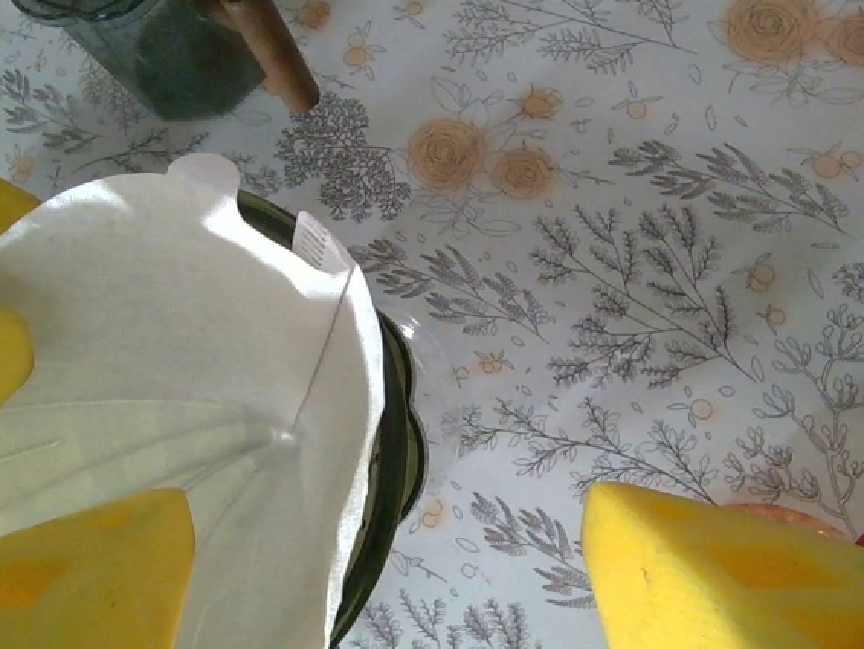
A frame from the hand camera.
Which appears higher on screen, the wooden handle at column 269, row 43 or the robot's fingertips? the wooden handle at column 269, row 43
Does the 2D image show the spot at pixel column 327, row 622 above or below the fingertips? below
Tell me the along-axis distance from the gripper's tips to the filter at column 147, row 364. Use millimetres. about 60 millimetres
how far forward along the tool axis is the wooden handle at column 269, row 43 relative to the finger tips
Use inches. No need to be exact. about 8 inches
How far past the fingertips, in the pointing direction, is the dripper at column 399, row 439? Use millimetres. about 14 millimetres
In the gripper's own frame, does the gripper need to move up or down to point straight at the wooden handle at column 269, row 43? up
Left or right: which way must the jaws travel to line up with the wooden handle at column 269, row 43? left
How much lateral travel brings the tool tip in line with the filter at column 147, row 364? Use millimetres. left 60 millimetres
